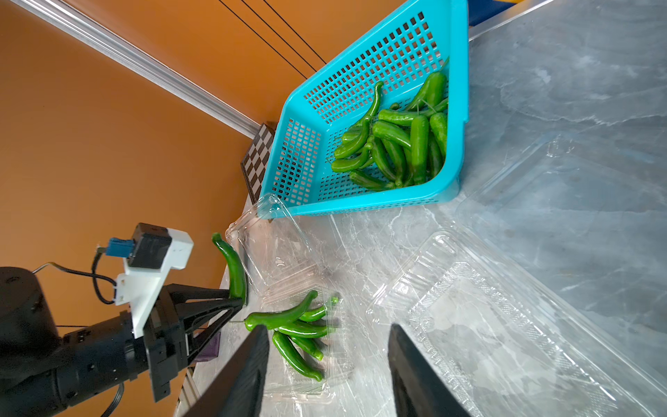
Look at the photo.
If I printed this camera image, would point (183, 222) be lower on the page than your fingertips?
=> No.
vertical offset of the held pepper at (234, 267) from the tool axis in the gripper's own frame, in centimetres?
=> Shift 11.4 cm down.
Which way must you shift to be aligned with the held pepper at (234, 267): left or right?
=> Should be left.
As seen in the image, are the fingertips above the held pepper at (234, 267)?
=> No.
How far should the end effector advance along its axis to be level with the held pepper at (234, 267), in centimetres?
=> The held pepper at (234, 267) is 17.0 cm ahead.
